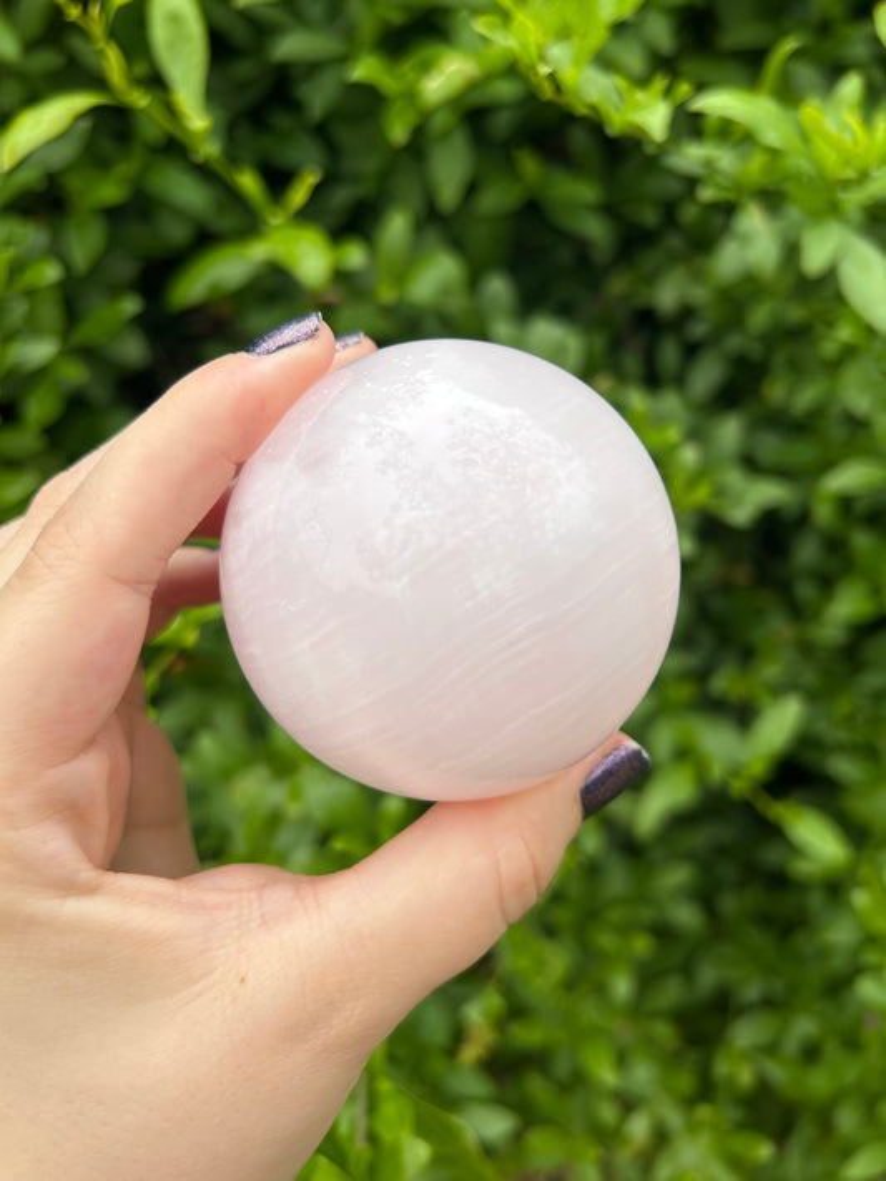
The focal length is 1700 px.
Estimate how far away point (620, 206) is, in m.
0.56
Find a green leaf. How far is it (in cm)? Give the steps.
Position in the image: (753, 117)
Edges: (697, 95), (805, 147)
Size in the image = √((805 - 697)² + (147 - 95)²) = 120 px
Physical size ≈ 3.2 cm
Distance from the camera = focal length · physical size / size in the image = 1700 · 3.2 / 120 = 45.3 cm
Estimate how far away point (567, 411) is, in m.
0.40
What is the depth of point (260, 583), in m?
0.40
